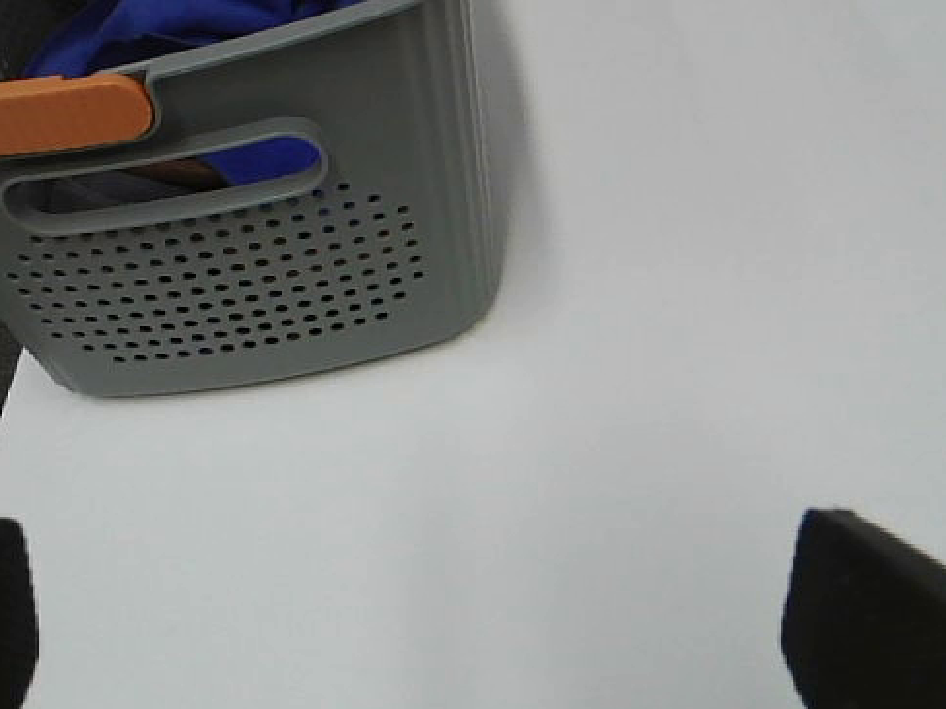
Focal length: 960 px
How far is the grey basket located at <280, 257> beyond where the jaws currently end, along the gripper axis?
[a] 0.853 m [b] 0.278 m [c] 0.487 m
b
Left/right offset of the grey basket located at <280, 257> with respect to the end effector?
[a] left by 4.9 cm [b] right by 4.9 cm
a
